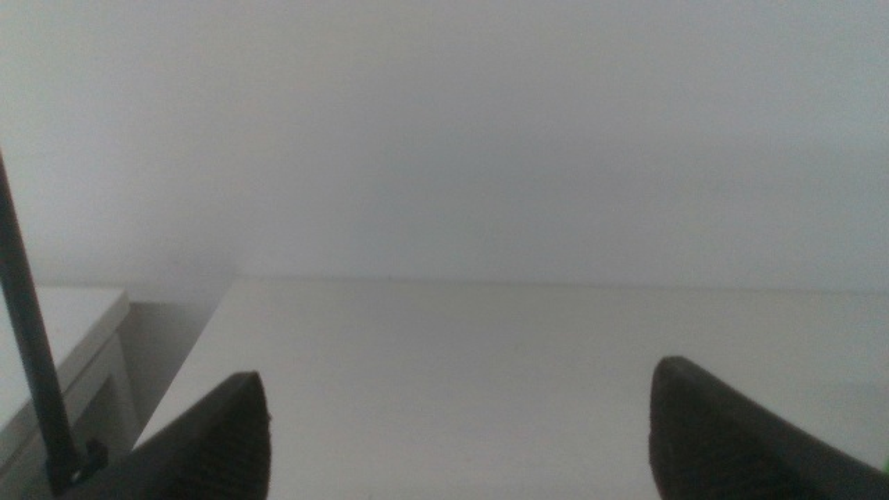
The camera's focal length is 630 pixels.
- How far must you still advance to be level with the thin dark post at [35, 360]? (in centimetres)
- 27.3 centimetres
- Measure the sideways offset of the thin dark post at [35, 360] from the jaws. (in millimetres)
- left by 281 millimetres
